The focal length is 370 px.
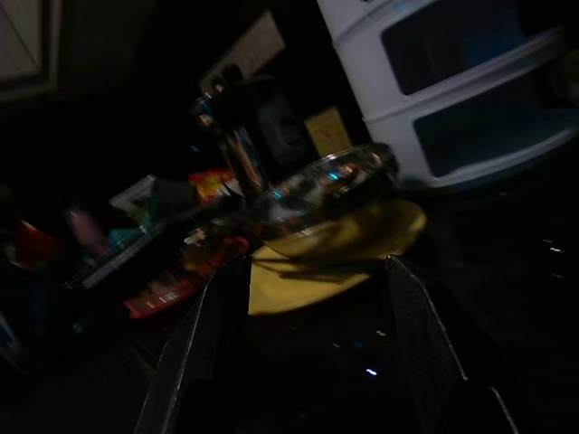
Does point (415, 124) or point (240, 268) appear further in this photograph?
point (415, 124)

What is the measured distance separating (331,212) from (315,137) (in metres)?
0.427

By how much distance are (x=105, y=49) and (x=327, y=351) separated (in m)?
1.132

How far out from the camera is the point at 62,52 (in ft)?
3.235

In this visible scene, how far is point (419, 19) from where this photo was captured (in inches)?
15.16

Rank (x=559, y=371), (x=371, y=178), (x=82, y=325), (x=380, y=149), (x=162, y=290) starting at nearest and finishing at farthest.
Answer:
(x=559, y=371) < (x=82, y=325) < (x=371, y=178) < (x=380, y=149) < (x=162, y=290)

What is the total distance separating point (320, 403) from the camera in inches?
7.62

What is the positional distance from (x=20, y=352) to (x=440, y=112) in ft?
1.381

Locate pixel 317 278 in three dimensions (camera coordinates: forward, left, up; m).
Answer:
(0.315, -0.025, -0.059)

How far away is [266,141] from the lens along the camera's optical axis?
26.39 inches

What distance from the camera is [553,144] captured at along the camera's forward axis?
38.3 centimetres

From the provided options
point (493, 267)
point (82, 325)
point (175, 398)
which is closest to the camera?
point (175, 398)

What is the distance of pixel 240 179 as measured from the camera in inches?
27.79

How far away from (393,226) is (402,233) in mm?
24

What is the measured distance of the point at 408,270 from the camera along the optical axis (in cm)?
9.4

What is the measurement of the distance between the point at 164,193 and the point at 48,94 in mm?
600

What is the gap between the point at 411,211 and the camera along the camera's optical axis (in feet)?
1.160

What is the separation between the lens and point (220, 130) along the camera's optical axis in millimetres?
639

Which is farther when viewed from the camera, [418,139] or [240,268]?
[418,139]

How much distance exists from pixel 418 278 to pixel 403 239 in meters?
0.229

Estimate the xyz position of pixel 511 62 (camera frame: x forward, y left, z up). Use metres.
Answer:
(0.362, -0.221, 0.146)

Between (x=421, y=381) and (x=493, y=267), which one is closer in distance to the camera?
(x=421, y=381)

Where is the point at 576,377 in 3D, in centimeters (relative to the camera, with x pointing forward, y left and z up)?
(14.7, -11.6, -6.7)
